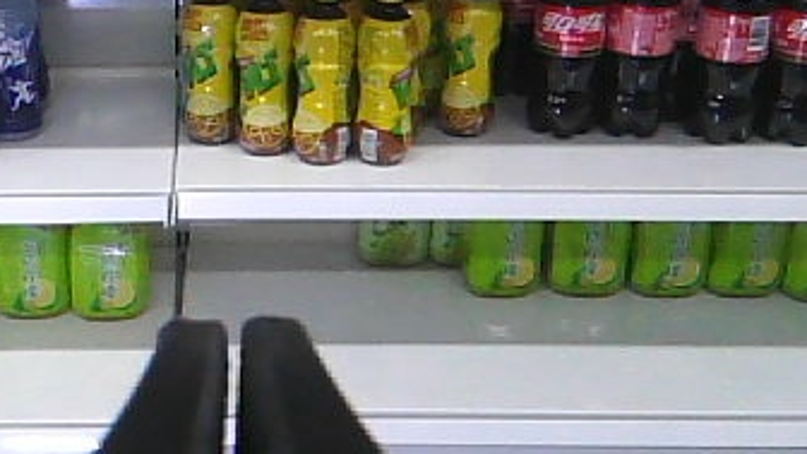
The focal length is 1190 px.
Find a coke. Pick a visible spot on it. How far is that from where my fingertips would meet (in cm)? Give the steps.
Where the fingertips would meet: pixel (233, 406), depth ≈ 12.0 cm
Coke: pixel (568, 15), depth ≈ 135.0 cm
Ahead = object depth - fingertip depth = 135.0 - 12.0 = 123.0 cm
Right of the fingertips ≈ 38.0 cm
Down from the fingertips ≈ -13.8 cm
Total distance = √(ahead² + right² + down²) = √(123.0² + 38.0² + (-13.8)²) = 129.5 cm
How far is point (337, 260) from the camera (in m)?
1.631
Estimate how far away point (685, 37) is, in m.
1.388
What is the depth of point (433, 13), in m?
1.381
